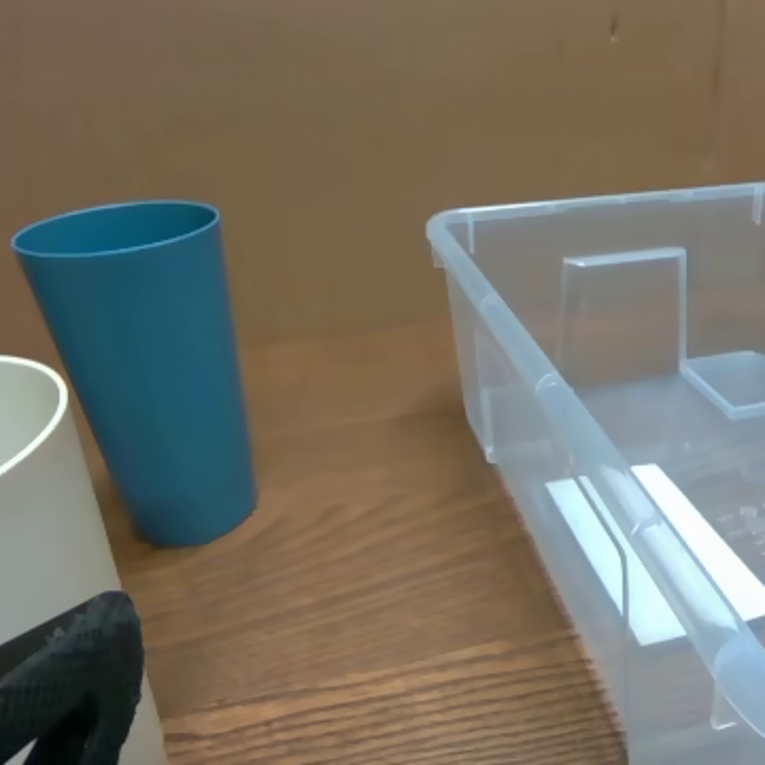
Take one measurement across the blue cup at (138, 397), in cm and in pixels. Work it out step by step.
Physical span ≈ 17.9 cm
Edge pixels: (112, 205), (158, 542)
Span in the image = √((158 - 112)² + (542 - 205)²) = 340 px
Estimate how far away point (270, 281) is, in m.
0.59
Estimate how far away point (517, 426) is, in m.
0.32
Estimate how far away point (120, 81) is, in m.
0.49
